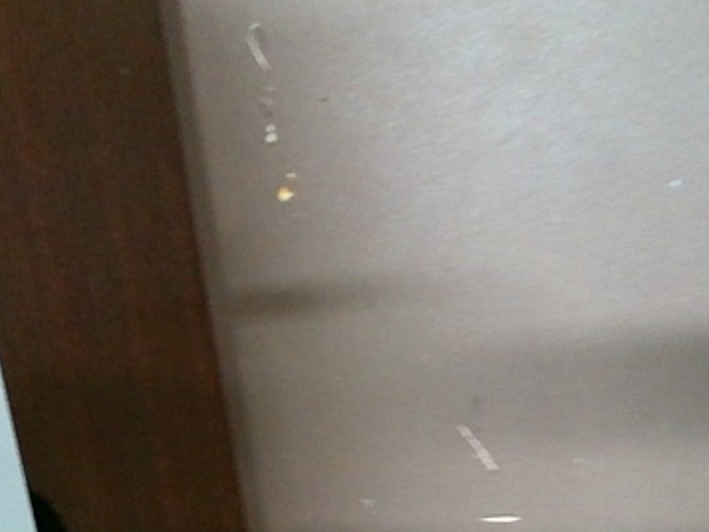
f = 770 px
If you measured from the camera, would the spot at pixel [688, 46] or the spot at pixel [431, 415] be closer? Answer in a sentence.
The spot at pixel [688, 46] sits closer.
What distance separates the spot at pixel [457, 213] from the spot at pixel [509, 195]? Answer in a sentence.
I get 1.6 centimeters.
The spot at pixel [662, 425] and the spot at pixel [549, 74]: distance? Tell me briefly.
Straight line: 10.4 centimeters.
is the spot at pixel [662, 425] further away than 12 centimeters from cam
yes
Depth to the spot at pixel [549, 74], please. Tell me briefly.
About 21.9 centimeters.
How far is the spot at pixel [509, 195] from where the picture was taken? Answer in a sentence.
I'd say 22.6 centimeters.
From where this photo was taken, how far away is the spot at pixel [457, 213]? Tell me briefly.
23.2 centimeters.
